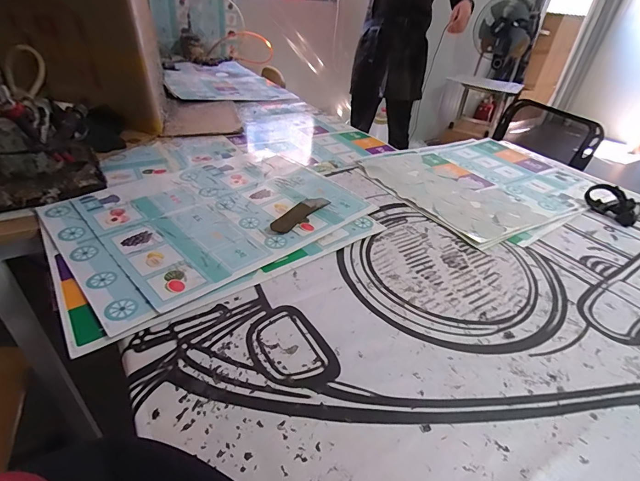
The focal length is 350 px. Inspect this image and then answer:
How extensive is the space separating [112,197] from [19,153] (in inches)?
6.08

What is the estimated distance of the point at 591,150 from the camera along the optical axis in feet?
4.345

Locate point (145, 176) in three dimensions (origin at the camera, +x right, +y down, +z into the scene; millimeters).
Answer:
(-381, -139, 772)

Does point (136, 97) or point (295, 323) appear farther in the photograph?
point (136, 97)

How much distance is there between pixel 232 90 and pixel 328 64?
113.9cm

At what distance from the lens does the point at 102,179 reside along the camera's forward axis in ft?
2.306

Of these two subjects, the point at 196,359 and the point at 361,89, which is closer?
the point at 196,359

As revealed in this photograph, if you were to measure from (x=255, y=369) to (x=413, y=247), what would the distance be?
0.361 metres

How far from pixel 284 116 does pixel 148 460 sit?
1103 millimetres

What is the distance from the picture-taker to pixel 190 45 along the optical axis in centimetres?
185.7

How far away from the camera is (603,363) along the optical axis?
1.512 ft

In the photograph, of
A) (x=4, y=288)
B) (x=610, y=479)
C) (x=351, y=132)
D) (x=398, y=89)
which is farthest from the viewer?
(x=398, y=89)

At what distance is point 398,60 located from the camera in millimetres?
1678

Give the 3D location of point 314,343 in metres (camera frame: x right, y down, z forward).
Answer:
(-0.007, 0.134, 0.461)

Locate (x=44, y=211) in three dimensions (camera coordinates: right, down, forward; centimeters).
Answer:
(-49.3, -5.1, 63.4)

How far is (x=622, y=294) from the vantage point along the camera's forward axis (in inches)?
22.55

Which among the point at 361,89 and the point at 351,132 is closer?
the point at 351,132

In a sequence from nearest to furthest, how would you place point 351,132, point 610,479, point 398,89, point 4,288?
point 610,479 < point 4,288 < point 351,132 < point 398,89

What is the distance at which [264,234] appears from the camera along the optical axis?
0.640 meters

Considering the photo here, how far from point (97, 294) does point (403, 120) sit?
1.805 meters

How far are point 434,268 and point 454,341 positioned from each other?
0.148 m

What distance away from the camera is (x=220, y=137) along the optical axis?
998 millimetres

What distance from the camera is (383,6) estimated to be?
1.647 metres
